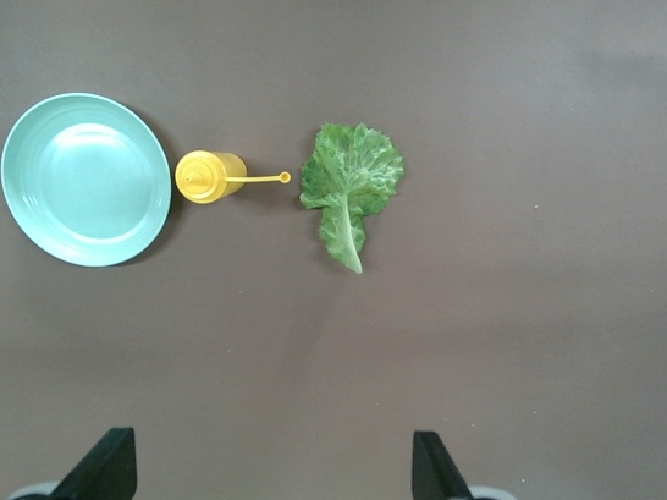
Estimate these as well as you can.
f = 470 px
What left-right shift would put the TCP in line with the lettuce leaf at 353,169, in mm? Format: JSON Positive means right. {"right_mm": 66}
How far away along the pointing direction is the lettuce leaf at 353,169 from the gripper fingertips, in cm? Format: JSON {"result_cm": 40.4}
